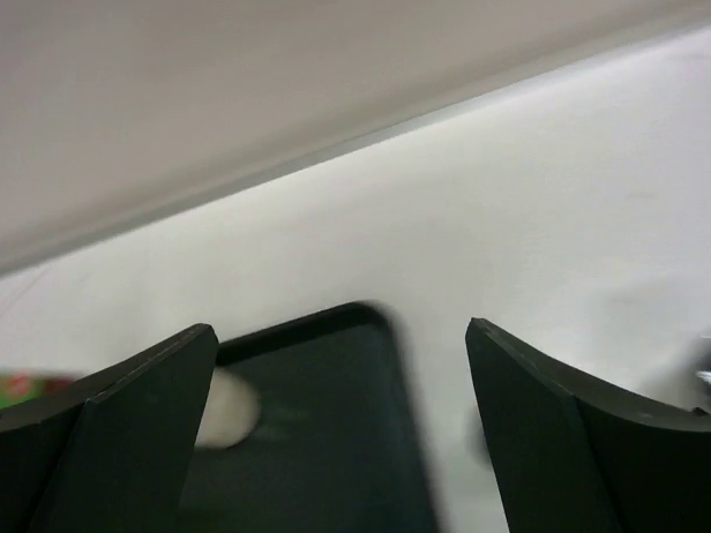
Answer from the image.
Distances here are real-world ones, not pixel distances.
The distance separating the spot at (366,442) and the spot at (533,445) is roughly 0.288 m.
Seen from the camera, the spot at (366,442) lies at a depth of 0.361 m.
Going straight from the spot at (140,14) to the spot at (354,291) covers 0.282 m.
The spot at (50,278) sits deeper in the scene than the spot at (471,34), by 0.184 m.
